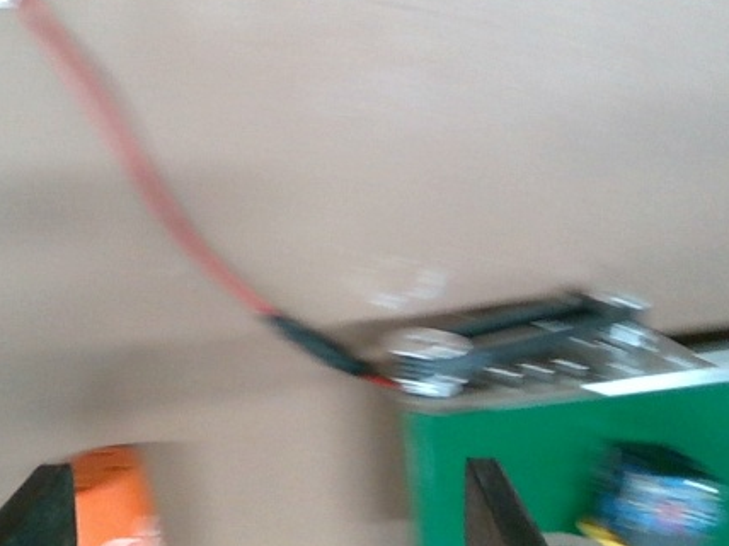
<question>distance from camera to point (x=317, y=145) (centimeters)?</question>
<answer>31.2</answer>
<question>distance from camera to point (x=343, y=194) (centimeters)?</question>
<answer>32.0</answer>
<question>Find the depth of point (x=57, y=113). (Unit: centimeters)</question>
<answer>29.0</answer>
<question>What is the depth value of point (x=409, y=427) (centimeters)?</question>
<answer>29.1</answer>
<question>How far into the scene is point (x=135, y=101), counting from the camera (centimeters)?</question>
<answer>29.4</answer>
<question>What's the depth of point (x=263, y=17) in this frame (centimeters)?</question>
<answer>29.2</answer>
